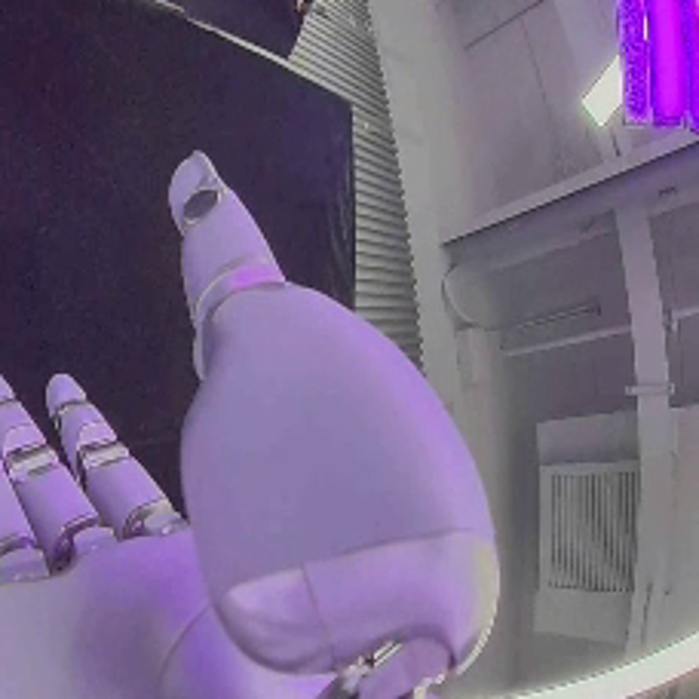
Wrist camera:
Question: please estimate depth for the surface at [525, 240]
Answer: 210.0cm

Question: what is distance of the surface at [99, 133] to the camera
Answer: 63.9cm

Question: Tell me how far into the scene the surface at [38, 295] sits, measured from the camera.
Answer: 56.9cm

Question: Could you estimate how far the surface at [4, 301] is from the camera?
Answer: 52.0cm

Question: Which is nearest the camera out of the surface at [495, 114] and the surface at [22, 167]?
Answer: the surface at [22, 167]

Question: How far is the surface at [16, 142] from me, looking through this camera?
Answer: 51.7cm

